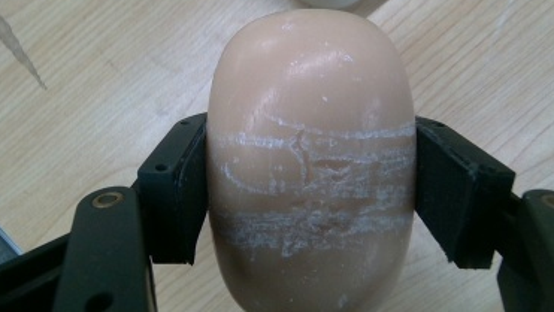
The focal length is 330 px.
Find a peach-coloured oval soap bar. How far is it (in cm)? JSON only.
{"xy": [311, 126], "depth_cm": 6.7}
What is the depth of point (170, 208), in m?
0.066
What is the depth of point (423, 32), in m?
0.151
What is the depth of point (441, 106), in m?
0.154
